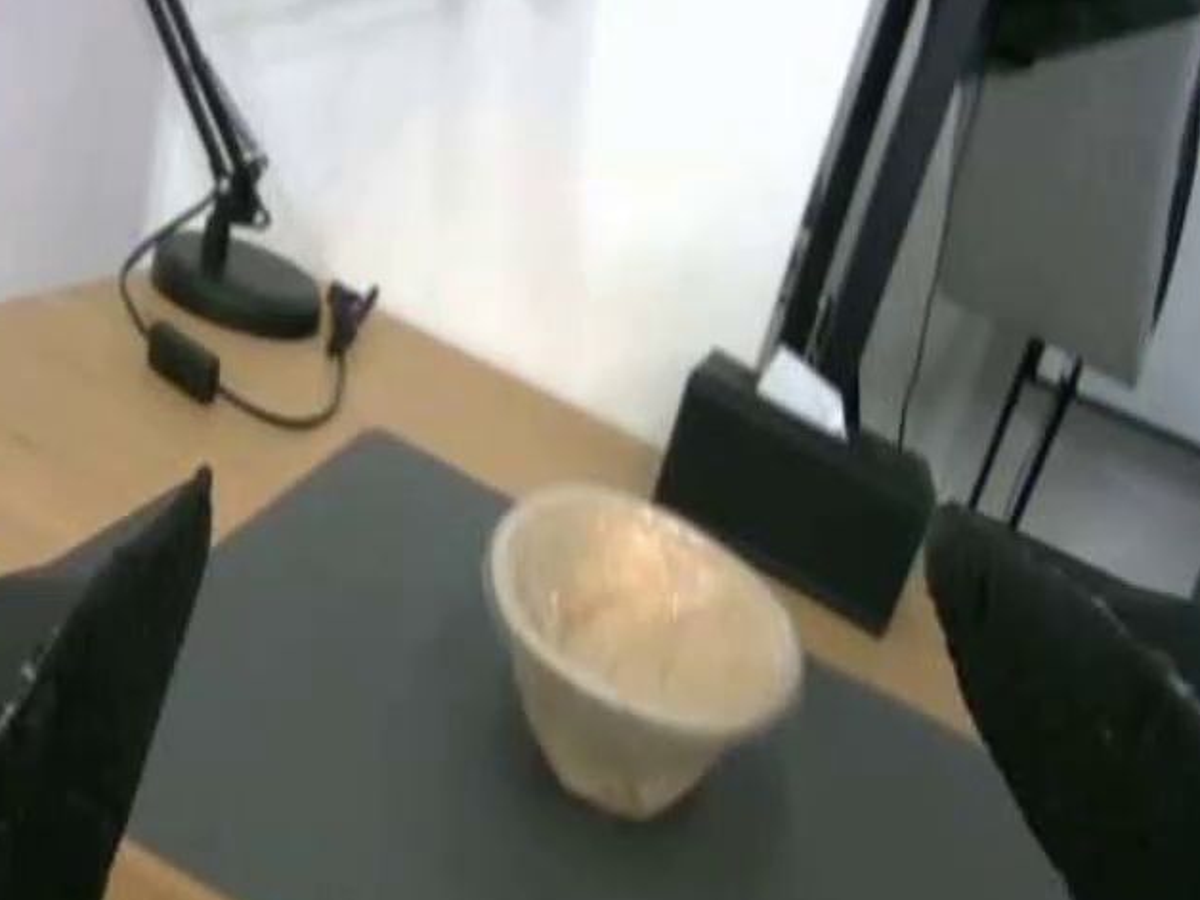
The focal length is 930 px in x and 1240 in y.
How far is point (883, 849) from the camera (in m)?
0.488
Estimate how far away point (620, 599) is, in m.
0.520
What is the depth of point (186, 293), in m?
0.762
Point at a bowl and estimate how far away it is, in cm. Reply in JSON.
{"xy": [641, 644], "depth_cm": 50.8}
